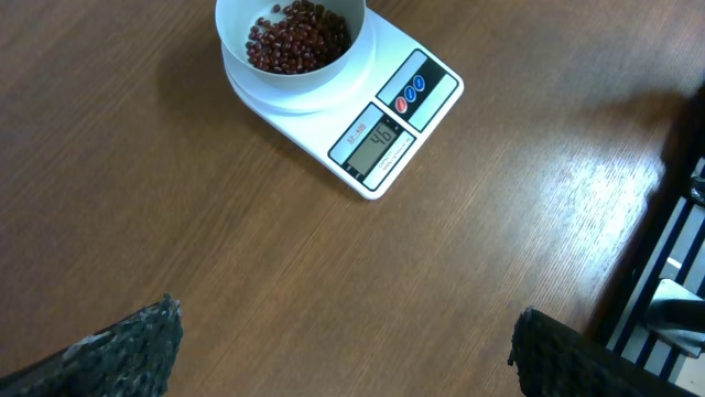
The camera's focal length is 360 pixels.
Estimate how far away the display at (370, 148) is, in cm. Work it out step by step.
Physical size: about 5.1 cm
Endpoints: (355, 168), (389, 127)
Size in pixels = sqrt((389 - 355)^2 + (168 - 127)^2) = 53 px
Depth = focal length * physical size / size in pixels = 360 * 5.1 / 53 = 34.6 cm
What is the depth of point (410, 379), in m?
0.306
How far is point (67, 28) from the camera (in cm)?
37.5
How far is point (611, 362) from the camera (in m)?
0.067
